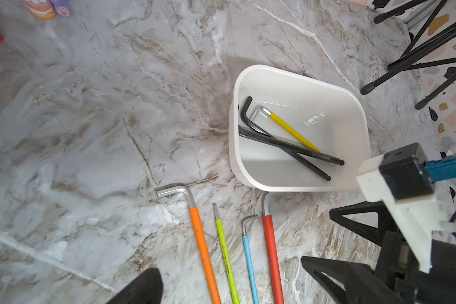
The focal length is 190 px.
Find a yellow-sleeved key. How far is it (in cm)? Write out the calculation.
Location: (294, 131)
Opposite edges: (270, 114), (317, 151)
Span in pixels = sqrt((317 - 270)^2 + (151 - 114)^2) = 60 px
Real span ≈ 10.8 cm
Depth = focal length * real span / span in pixels = 190 * 10.8 / 60 = 34.2 cm
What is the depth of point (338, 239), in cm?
34.9
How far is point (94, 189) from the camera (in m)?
0.218
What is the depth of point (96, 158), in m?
0.223
